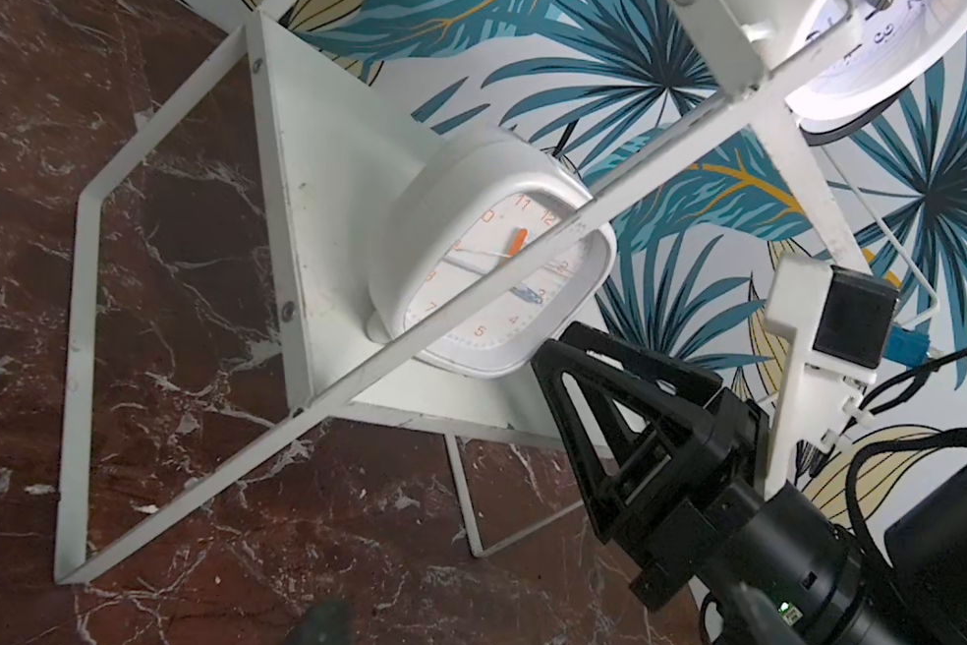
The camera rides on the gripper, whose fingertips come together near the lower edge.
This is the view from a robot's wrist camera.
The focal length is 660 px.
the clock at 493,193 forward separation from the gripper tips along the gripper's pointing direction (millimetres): 161
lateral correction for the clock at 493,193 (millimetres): left 15
